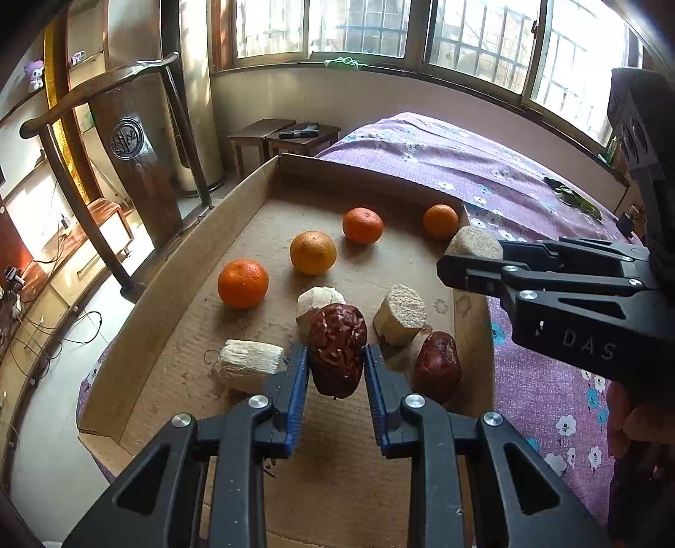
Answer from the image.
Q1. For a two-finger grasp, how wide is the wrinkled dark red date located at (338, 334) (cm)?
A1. Somewhere near 2.5 centimetres.

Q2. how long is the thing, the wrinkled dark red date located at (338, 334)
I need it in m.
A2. Around 0.043 metres long.

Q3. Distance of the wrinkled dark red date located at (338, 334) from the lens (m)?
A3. Around 0.114 metres.

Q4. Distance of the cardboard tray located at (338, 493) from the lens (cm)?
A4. Close to 10.4 centimetres.

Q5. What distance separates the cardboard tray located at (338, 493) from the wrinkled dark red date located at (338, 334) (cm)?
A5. I get 8.9 centimetres.

